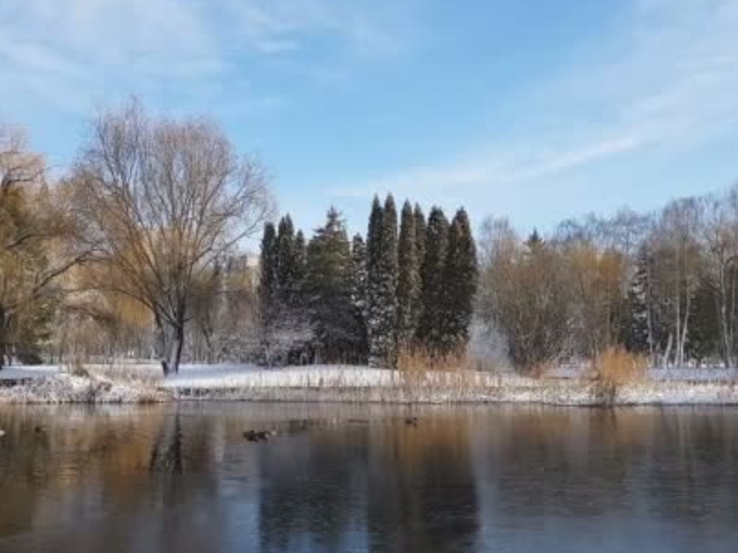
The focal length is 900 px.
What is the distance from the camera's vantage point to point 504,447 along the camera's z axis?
16989 mm

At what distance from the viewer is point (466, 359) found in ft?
99.1

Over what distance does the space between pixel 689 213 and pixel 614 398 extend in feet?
96.1

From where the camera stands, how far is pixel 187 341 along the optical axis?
68.5 meters

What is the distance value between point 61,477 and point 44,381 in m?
17.2

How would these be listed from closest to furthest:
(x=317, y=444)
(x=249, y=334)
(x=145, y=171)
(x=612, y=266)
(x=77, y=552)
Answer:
1. (x=77, y=552)
2. (x=317, y=444)
3. (x=145, y=171)
4. (x=249, y=334)
5. (x=612, y=266)

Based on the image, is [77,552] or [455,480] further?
[455,480]

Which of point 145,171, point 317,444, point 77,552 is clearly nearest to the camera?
point 77,552

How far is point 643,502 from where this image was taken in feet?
37.1

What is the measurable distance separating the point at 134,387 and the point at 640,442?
16.8 m

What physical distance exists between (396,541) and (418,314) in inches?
1438

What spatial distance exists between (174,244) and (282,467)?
83.0ft

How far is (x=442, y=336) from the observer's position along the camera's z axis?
153ft

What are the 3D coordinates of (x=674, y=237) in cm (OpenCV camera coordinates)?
(1801, -231, 5368)

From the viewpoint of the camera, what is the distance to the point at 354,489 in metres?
12.3

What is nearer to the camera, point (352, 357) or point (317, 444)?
point (317, 444)

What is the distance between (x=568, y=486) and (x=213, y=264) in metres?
37.6

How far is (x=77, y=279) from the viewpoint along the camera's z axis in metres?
42.4

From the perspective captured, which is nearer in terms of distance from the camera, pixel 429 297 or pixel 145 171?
pixel 145 171

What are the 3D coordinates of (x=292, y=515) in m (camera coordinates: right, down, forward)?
(-0.90, 2.80, 10.47)

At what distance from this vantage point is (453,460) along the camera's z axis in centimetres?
1529

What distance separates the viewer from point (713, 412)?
25.2 m

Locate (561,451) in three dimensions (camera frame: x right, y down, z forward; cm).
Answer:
(348, 317, 1635)
